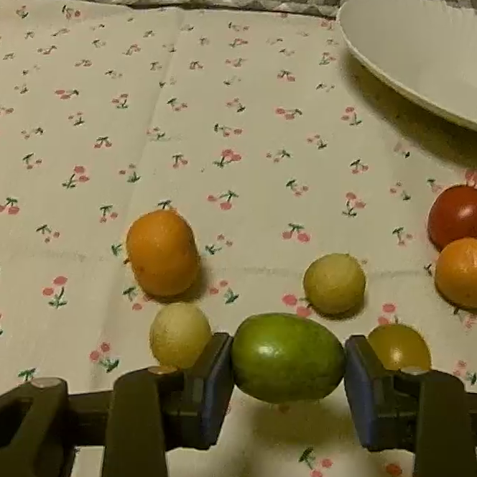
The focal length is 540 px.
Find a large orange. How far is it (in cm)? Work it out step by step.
Position in the image: (159, 241)
Edges: (129, 262), (195, 245)
Size in pixels = √((195 − 129)² + (262 − 245)²) = 68 px
True size ≈ 2.9 cm
Distance from the camera = focal length × true size / size in pixels = 540 × 2.9 / 68 = 23.0 cm
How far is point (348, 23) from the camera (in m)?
0.370
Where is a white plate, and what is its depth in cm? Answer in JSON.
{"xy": [462, 67], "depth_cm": 42.7}
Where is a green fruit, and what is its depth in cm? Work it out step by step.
Position in the image: (287, 358)
Edges: (288, 314), (288, 401)
Size in pixels = 401 − 314 = 87 px
True size ≈ 2.4 cm
Distance from the camera = focal length × true size / size in pixels = 540 × 2.4 / 87 = 14.9 cm
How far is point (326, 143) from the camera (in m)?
0.331
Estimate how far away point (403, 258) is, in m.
0.265
